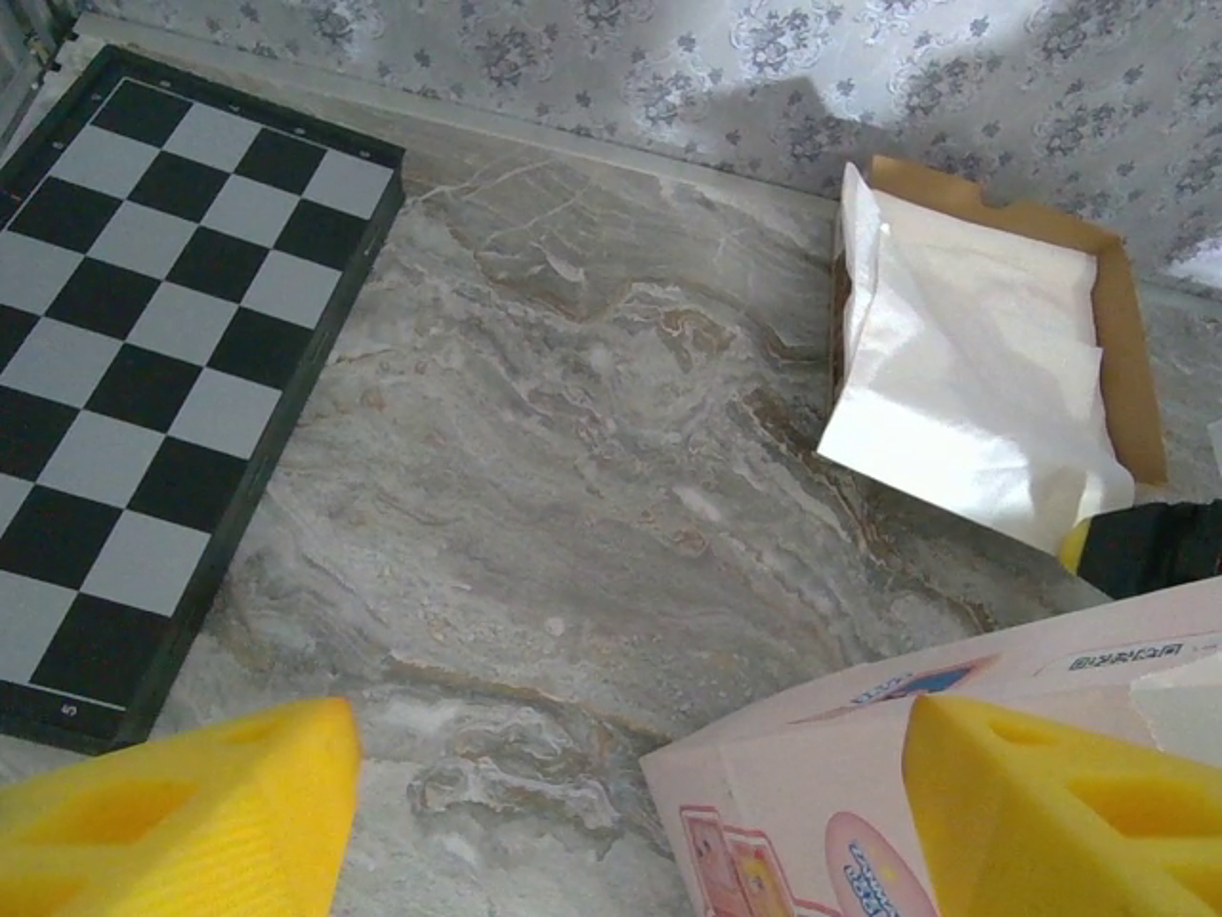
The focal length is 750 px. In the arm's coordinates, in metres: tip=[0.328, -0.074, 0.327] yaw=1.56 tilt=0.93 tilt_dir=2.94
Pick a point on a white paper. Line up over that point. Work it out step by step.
White paper: at (969, 405)
Going straight down, the gripper lands at: (472, 805)
Offset right in the image ~ 0.280 m
Offset up in the image ~ 0.226 m
Image right, in the arm's axes = (cos(yaw), sin(yaw)) = (cos(1.56), sin(1.56)) = (0.011, 1.000)
Image up, in the arm's axes = (-sin(yaw), cos(yaw)) = (-1.000, 0.011)
Move = offset right * image right + offset up * image up = 0.280 * (0.011, 1.000) + 0.226 * (-1.000, 0.011) = (-0.223, 0.282) m
New position = tip + move = (0.328, -0.074) + (-0.223, 0.282) = (0.105, 0.208) m
Distance to move = sqrt((-0.223)**2 + 0.282**2) = 0.360 m
Already lined up (within 0.02 m)? 0.360 >= 0.02, so no
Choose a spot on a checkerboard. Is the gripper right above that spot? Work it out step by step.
Checkerboard: at (193, 228)
Going straight down, the gripper lands at: (472, 805)
Offset right in the image ~ -0.178 m
Offset up in the image ~ 0.281 m
Image right, in the arm's axes = (cos(yaw), sin(yaw)) = (cos(1.56), sin(1.56)) = (0.011, 1.000)
Image up, in the arm's axes = (-sin(yaw), cos(yaw)) = (-1.000, 0.011)
Move = offset right * image right + offset up * image up = -0.178 * (0.011, 1.000) + 0.281 * (-1.000, 0.011) = (-0.283, -0.175) m
New position = tip + move = (0.328, -0.074) + (-0.283, -0.175) = (0.045, -0.249) m
Distance to move = sqrt((-0.283)**2 + (-0.175)**2) = 0.333 m
Lined up (within 0.02 m)? 0.333 >= 0.02, so no
